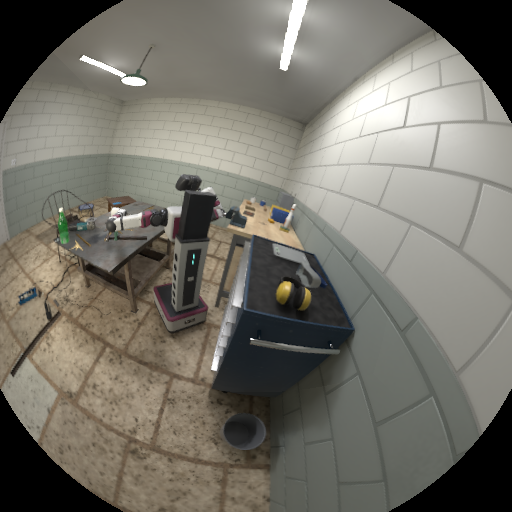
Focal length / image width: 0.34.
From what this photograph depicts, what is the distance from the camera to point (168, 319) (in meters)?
1.15

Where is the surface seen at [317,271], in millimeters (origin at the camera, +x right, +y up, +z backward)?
(357, -90, -964)

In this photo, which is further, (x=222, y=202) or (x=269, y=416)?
(x=222, y=202)

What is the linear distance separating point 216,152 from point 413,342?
382.6 cm

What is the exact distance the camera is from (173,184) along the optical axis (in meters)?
3.34

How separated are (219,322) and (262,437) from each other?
1130mm

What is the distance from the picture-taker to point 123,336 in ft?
3.38

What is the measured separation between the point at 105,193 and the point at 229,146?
367.3cm

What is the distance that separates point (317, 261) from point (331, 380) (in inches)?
28.84

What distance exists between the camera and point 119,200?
224.8 cm

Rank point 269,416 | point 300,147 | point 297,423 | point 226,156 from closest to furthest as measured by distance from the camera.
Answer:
point 297,423 → point 269,416 → point 300,147 → point 226,156

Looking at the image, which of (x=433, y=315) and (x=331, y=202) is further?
(x=331, y=202)

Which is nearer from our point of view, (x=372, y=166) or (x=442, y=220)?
(x=442, y=220)

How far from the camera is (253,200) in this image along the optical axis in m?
2.48

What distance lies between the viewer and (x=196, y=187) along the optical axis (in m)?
1.04

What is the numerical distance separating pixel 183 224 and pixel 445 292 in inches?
45.97

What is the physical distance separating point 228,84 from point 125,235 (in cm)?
262.1

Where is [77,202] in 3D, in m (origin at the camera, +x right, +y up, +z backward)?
(-4.191, 1.256, -2.376)

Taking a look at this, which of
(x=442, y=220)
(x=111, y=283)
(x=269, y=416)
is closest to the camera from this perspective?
(x=442, y=220)

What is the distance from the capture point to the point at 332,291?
0.81 metres

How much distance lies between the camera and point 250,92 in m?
1.91

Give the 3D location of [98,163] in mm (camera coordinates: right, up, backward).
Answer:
(-3906, 2294, -2587)

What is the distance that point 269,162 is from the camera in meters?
3.13
